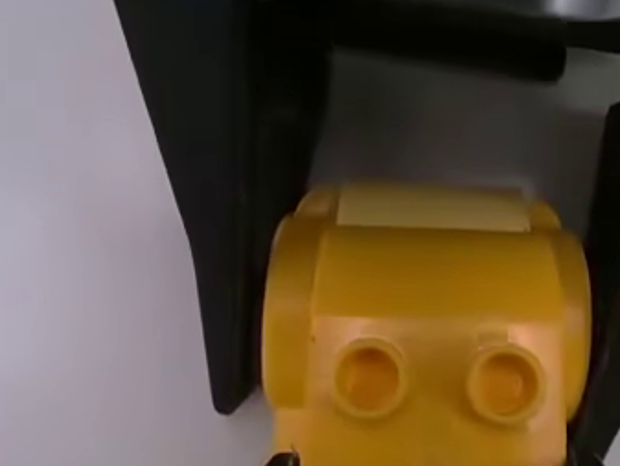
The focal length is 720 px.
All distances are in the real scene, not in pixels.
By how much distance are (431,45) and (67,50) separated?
0.280ft

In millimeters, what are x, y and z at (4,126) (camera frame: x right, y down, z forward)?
(-67, -24, 170)

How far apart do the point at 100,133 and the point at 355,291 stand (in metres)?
0.10

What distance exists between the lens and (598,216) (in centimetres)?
13.8

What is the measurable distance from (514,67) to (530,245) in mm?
68

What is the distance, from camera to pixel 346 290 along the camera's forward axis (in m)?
0.09

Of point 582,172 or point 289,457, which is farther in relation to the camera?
point 582,172

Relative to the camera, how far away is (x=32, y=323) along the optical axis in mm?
155

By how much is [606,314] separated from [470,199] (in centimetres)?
2.9

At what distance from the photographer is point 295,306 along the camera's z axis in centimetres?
9.7

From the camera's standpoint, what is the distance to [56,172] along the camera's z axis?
166 millimetres

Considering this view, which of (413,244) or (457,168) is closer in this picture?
(413,244)

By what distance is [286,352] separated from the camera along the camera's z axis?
9.6cm

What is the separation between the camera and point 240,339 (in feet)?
0.42

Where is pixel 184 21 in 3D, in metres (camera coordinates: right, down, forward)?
(-0.017, -0.029, 0.103)

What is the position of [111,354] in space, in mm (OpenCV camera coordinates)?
(-40, 25, 151)

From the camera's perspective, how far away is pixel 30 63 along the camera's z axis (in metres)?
0.17

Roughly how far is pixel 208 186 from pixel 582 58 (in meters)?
0.10

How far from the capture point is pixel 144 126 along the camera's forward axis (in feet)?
0.55

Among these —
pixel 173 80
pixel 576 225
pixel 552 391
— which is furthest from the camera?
pixel 576 225

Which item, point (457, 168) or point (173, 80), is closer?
point (173, 80)

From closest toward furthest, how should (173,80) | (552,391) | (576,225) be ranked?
(552,391) → (173,80) → (576,225)
